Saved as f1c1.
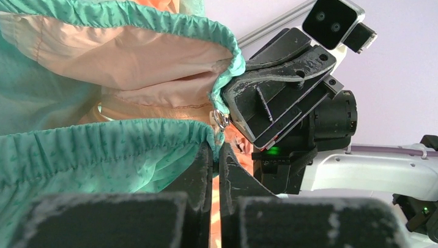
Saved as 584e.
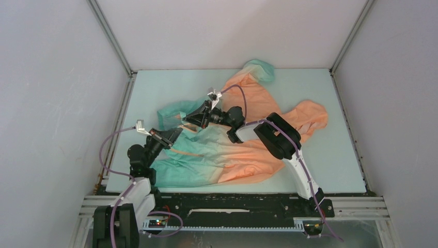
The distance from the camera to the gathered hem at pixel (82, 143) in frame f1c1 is 15 cm.
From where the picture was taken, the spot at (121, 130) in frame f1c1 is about 15 cm away.
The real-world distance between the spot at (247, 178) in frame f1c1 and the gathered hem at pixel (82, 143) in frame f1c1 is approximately 10 cm.
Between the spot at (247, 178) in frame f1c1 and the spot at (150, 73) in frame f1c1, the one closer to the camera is the spot at (247, 178) in frame f1c1.
